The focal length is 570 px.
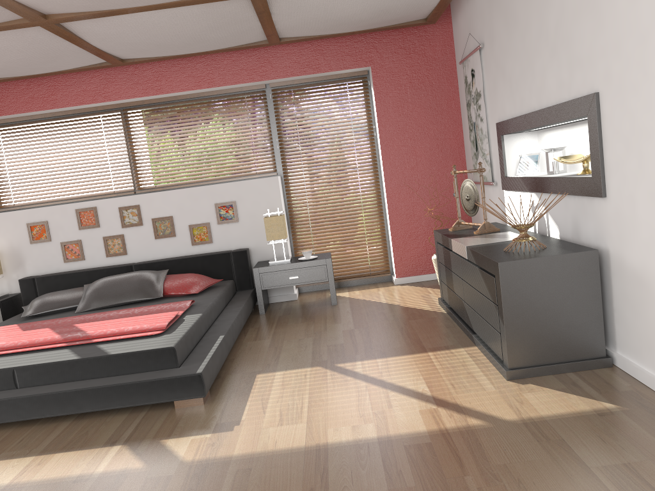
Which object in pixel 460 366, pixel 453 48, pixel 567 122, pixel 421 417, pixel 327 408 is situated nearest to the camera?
pixel 421 417

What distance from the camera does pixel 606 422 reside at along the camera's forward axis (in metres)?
2.32

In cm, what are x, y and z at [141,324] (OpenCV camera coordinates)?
(-119, 51, 363)

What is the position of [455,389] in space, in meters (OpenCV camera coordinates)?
(0.64, 0.73, 2.85)

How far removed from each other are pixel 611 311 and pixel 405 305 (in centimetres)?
199

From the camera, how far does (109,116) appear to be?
554 cm

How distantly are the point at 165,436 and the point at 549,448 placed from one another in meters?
1.74

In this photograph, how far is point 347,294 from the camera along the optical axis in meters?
5.43

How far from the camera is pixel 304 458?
2353mm

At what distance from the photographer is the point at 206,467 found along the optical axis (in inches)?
94.3

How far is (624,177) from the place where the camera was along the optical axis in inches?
102

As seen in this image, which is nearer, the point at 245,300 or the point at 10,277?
the point at 245,300

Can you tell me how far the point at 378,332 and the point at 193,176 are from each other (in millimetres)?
2709

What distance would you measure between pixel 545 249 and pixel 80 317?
326cm

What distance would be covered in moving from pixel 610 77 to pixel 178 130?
4.13m

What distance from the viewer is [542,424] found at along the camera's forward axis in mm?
2372

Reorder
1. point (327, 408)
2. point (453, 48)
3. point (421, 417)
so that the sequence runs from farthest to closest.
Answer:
1. point (453, 48)
2. point (327, 408)
3. point (421, 417)

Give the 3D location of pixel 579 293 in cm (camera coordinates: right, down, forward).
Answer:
(127, 24, 285)

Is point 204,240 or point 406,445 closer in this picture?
point 406,445

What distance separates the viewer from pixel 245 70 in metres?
5.33

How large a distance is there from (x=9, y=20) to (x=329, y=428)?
3223 mm

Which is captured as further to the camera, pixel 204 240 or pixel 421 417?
pixel 204 240

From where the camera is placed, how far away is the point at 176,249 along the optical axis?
17.8ft
